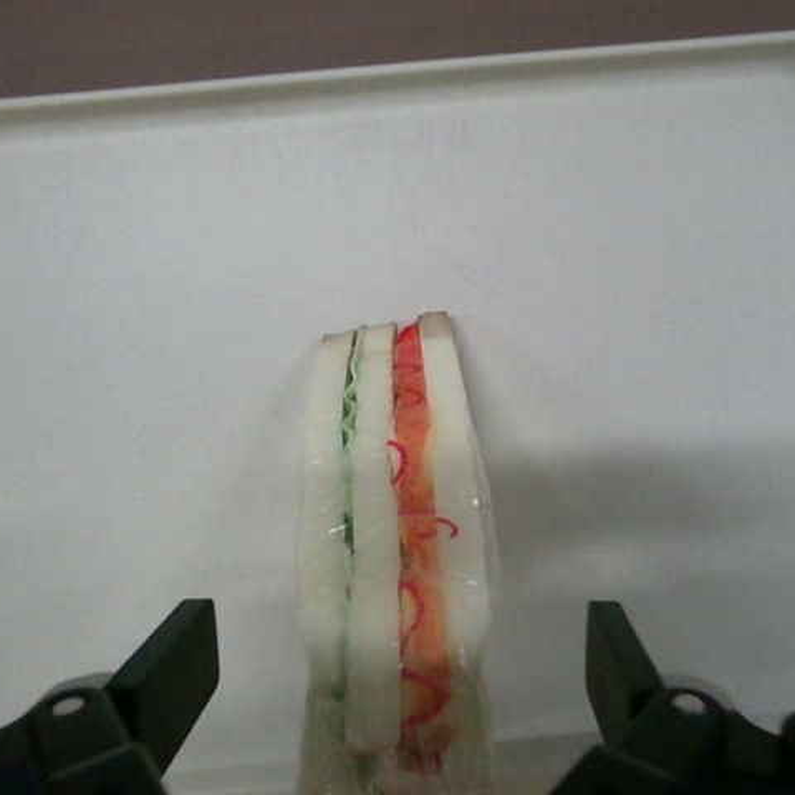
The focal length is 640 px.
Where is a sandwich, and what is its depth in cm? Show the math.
Location: (391, 547)
Edges: (298, 554), (497, 554)
Apparent span = 497 − 298 = 199 px
Physical span ≈ 5.1 cm
Depth = focal length × physical span / apparent span = 640 × 5.1 / 199 = 16.4 cm
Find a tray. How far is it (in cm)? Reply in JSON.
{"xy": [716, 250], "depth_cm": 23.1}
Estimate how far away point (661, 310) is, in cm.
23.2
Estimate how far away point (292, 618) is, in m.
0.238
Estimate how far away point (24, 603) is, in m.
0.235
